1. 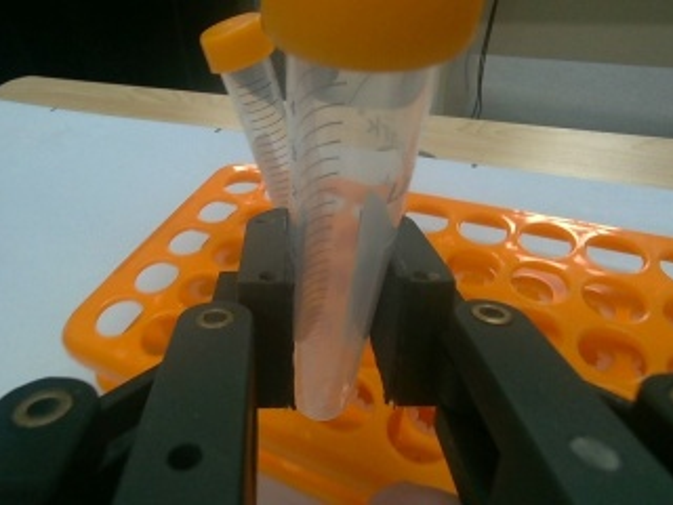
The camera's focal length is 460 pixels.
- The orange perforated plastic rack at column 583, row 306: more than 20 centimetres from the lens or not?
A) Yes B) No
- B) No
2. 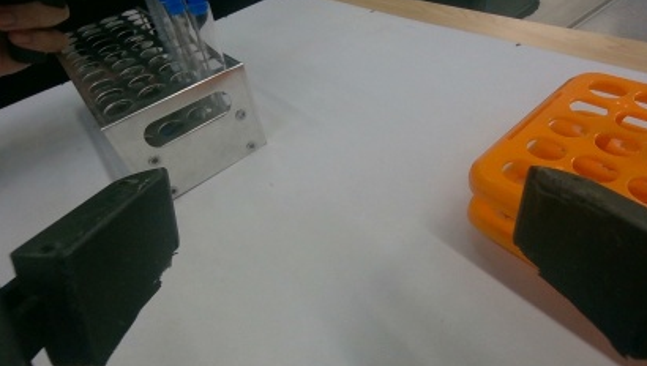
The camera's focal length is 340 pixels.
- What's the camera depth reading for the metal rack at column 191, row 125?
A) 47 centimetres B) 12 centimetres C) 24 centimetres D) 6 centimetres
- C) 24 centimetres
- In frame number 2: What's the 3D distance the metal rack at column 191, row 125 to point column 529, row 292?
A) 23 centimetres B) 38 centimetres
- A) 23 centimetres
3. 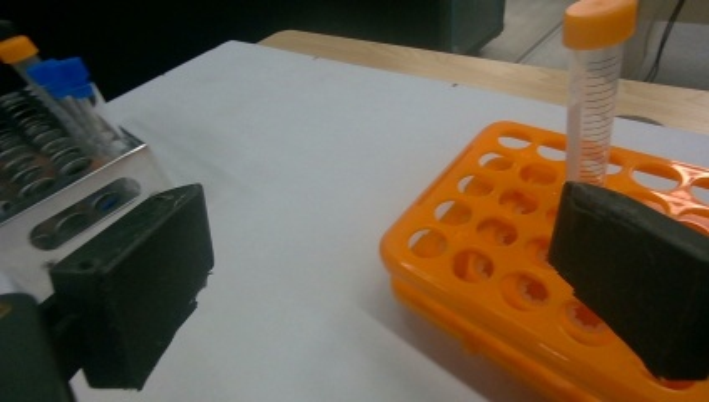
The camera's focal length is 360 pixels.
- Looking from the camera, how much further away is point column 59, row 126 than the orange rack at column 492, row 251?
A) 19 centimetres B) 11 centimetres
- B) 11 centimetres
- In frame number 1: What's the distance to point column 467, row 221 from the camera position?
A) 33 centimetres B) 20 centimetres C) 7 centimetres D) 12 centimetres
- B) 20 centimetres
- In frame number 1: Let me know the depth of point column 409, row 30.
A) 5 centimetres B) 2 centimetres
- A) 5 centimetres
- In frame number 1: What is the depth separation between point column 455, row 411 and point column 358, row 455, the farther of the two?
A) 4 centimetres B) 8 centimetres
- A) 4 centimetres
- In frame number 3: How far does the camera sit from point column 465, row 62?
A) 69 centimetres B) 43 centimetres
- B) 43 centimetres
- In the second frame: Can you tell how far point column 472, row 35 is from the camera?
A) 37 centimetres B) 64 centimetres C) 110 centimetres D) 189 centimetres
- A) 37 centimetres
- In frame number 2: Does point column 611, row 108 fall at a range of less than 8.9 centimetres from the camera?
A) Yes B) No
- B) No
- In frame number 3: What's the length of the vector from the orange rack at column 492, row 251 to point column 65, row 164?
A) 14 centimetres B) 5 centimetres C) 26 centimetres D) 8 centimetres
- C) 26 centimetres
